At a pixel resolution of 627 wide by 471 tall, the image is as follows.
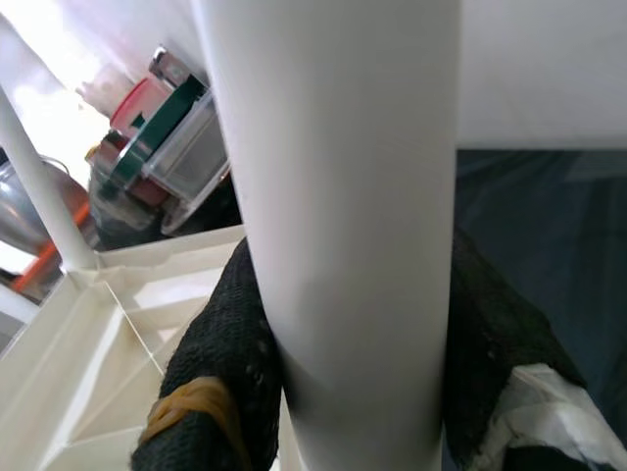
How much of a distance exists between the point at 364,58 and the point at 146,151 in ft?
2.952

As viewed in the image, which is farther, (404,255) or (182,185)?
(182,185)

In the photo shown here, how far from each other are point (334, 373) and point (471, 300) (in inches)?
0.96

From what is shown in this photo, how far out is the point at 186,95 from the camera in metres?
0.877

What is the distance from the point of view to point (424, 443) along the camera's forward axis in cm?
7.0

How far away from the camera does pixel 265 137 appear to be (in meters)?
0.055

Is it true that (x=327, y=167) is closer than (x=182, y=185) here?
Yes

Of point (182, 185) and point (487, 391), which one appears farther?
point (182, 185)

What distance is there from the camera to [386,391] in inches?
2.43

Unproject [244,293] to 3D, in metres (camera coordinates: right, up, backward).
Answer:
(-0.011, -0.011, -0.064)

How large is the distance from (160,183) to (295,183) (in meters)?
0.912

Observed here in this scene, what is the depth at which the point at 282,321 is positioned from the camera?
6.0cm

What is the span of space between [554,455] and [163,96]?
38.58 inches

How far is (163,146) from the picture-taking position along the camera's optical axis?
87.6 centimetres

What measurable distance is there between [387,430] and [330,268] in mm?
32

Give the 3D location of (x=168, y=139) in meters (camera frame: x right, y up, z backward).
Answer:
(-0.324, 0.195, -0.878)

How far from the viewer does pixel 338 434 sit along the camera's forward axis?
0.220 ft

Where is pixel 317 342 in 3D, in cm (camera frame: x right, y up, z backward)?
(0.1, -1.7, -5.9)

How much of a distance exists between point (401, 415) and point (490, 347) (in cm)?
1.9

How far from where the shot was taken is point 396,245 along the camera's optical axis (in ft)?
0.177

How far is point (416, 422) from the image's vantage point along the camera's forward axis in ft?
0.218
